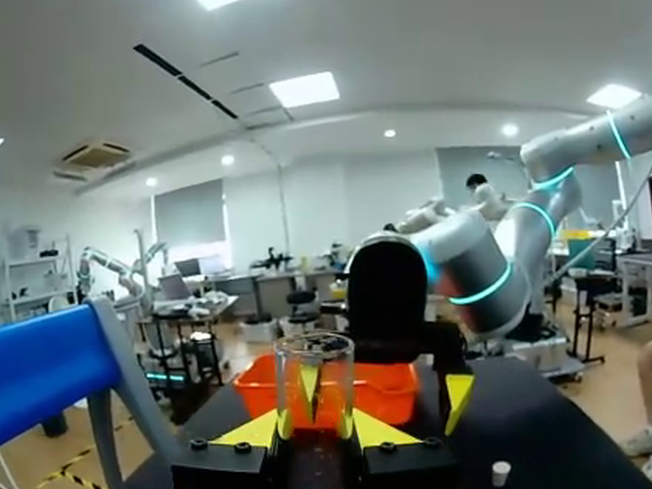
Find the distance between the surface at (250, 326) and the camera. That's 3.70 meters.
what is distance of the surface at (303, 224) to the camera The camera is 5.34 meters from the surface at (303, 224).
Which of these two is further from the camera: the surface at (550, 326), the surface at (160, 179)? That's the surface at (160, 179).
